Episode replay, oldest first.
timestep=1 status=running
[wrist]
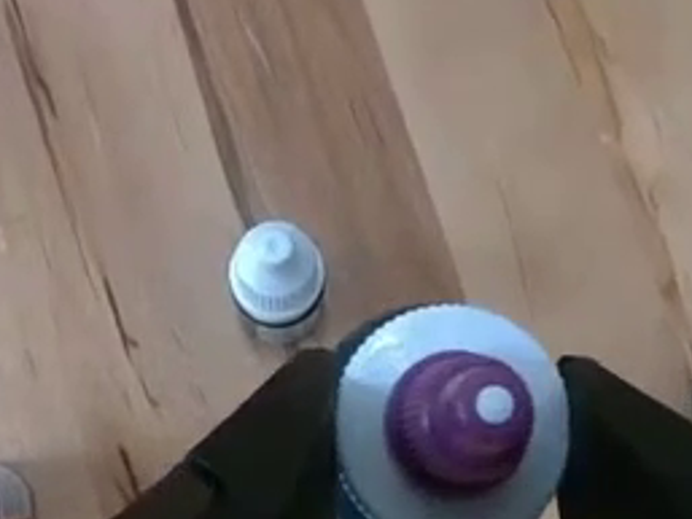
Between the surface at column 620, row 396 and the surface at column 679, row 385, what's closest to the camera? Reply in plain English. The surface at column 620, row 396 is closer.
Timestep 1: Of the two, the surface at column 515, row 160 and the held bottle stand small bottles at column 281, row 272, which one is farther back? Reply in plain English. The more distant is the surface at column 515, row 160.
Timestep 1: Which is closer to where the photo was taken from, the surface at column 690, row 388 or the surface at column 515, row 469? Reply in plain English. The nearer one is the surface at column 515, row 469.
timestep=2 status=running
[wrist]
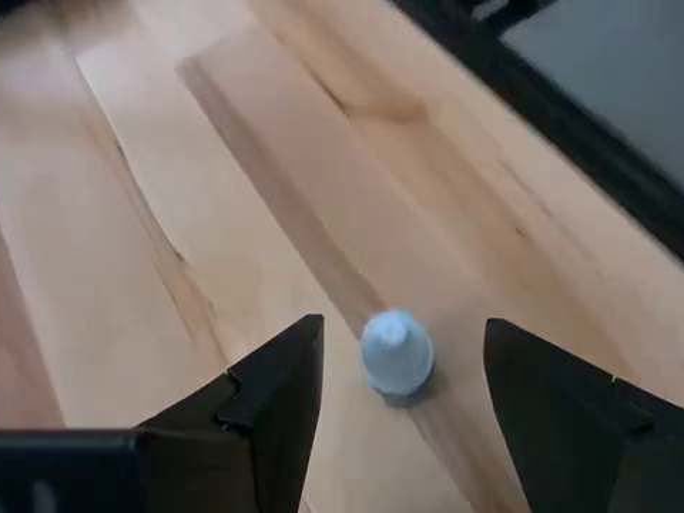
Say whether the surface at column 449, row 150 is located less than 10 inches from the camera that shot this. yes
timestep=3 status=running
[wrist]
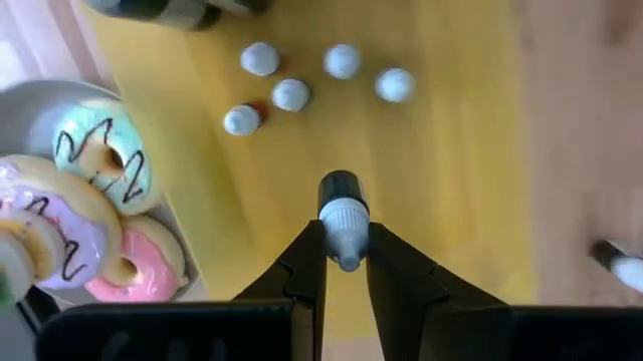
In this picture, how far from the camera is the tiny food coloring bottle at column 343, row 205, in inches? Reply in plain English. Estimated at 4.1 inches.
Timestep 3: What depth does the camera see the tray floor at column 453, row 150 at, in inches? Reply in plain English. 8.6 inches from the camera.
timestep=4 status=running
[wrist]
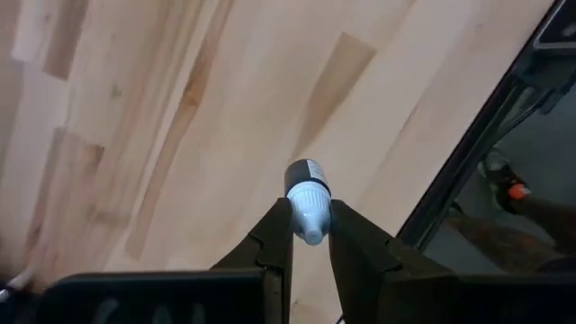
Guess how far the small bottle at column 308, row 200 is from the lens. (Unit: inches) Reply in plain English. It's about 4.0 inches away.
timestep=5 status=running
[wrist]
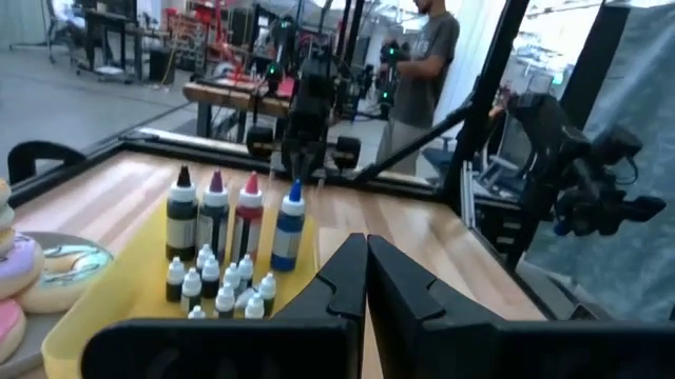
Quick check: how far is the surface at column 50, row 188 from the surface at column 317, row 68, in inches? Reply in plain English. Approximately 17.5 inches.
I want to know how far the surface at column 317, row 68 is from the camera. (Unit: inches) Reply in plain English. Maybe 22.2 inches.
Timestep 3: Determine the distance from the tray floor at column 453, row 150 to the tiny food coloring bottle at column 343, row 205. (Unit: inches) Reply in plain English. 5.6 inches
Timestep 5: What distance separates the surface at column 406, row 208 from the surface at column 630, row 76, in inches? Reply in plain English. Somewhere around 68.2 inches.
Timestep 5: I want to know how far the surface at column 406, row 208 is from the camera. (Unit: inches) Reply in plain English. Roughly 27.3 inches from the viewpoint.
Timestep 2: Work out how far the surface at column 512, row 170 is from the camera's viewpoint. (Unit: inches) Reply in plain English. The depth is 6.2 inches.
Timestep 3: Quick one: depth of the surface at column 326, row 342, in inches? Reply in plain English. Looks like 11.3 inches.
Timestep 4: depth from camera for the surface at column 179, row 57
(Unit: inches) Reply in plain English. 8.9 inches.
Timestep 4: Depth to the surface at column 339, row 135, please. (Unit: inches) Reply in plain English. 9.7 inches from the camera.
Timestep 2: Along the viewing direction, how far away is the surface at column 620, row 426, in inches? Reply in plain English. 2.3 inches or so.
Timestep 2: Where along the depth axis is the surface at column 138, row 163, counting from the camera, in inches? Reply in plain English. The depth is 7.3 inches.
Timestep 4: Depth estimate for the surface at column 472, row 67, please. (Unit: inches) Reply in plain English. 9.1 inches.
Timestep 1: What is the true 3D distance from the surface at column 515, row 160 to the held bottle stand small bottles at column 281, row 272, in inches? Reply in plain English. About 3.0 inches apart.
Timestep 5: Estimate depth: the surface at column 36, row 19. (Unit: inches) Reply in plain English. Roughly 160.4 inches from the viewpoint.
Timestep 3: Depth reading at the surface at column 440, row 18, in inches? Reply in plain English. The surface at column 440, row 18 sits about 7.6 inches away.
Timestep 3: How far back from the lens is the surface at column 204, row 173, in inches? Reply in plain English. Its depth is about 9.1 inches.
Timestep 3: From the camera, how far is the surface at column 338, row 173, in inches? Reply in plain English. I'd estimate 5.0 inches.
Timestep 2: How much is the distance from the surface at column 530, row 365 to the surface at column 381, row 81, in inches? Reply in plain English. Around 5.4 inches, point to point.
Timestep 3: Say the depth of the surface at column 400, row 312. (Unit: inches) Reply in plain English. It's 2.8 inches away.
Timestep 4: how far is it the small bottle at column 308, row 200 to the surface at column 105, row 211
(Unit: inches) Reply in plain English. About 9.5 inches.
